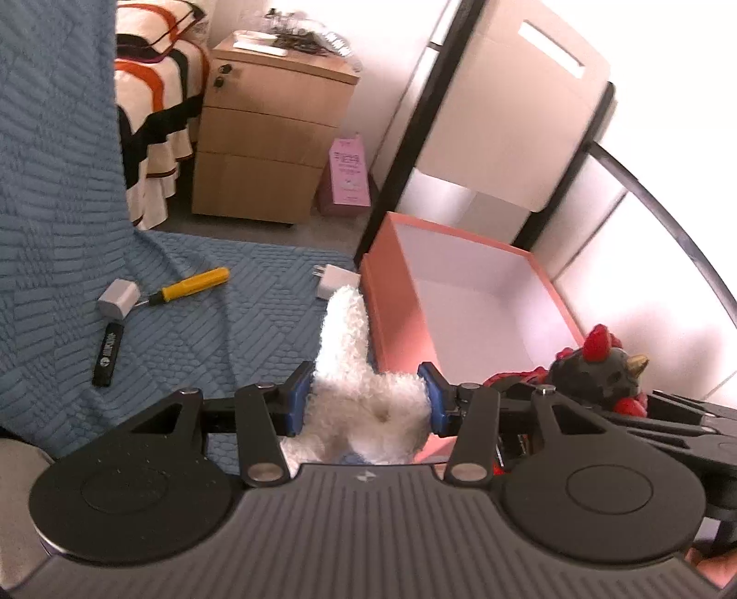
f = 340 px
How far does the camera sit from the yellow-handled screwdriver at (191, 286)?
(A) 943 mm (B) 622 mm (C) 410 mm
C
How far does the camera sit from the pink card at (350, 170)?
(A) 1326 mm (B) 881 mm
A
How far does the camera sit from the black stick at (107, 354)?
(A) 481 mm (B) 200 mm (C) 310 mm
C
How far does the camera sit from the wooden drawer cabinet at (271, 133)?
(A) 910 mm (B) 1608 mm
A
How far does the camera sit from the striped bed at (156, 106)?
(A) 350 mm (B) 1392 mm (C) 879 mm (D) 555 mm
D
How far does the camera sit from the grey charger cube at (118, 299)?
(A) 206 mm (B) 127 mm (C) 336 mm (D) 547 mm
C
